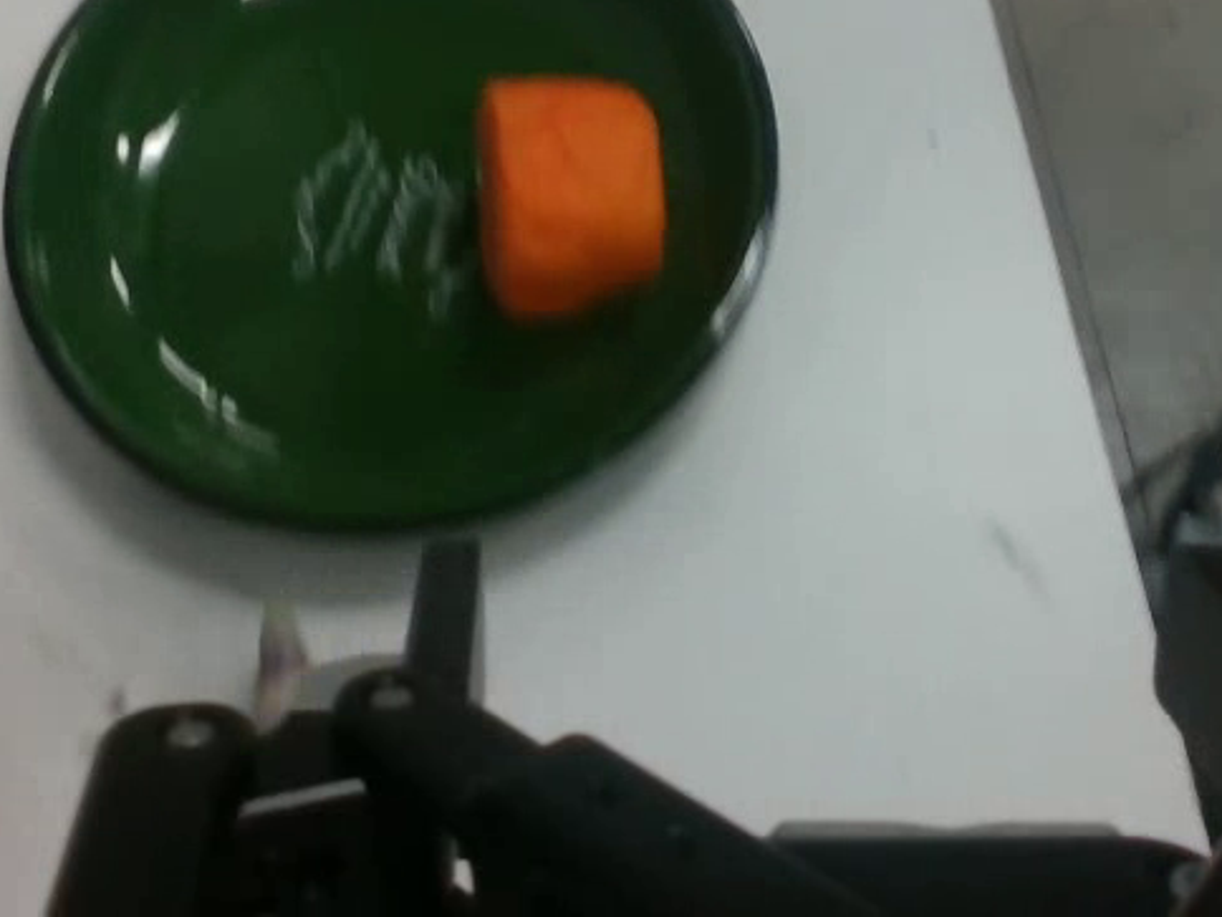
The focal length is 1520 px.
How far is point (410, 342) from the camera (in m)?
0.432
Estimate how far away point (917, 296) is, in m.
0.437
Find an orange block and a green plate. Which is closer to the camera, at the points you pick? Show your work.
Orange block: pixel (569, 195), depth ~ 39.6 cm
Green plate: pixel (183, 236), depth ~ 44.6 cm
Compare the depths: 39.6 < 44.6
Closer: orange block
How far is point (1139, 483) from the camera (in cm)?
95.5
